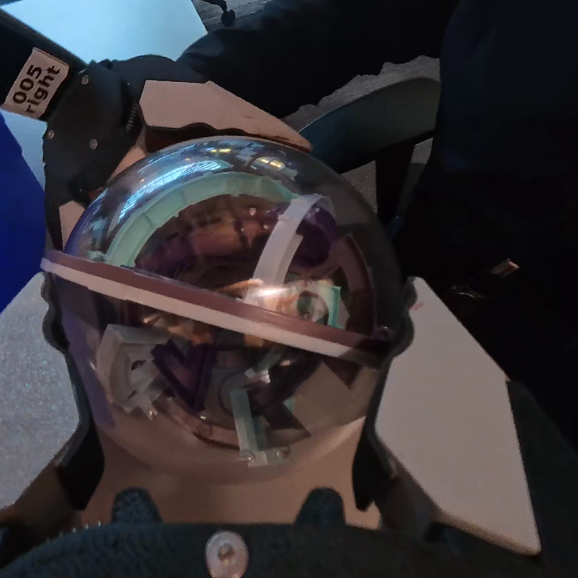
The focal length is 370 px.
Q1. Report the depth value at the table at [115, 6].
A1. 49.6 centimetres.

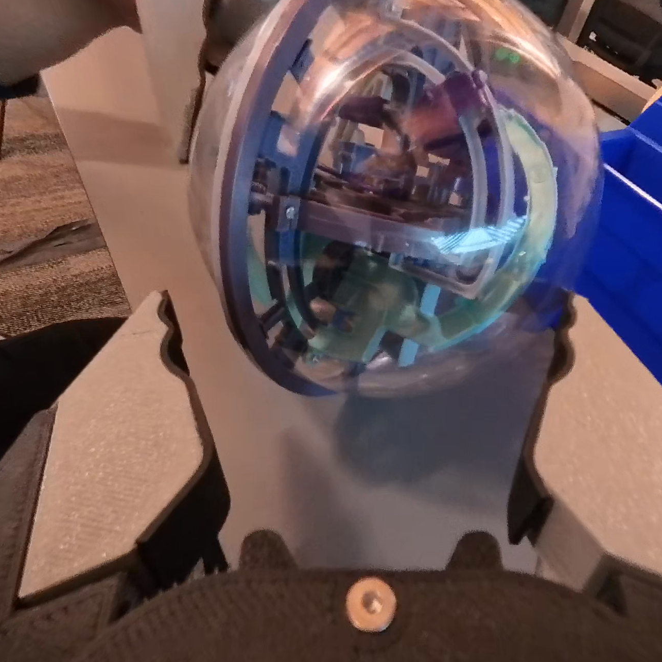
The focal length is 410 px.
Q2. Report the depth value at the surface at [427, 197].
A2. 10.6 centimetres.

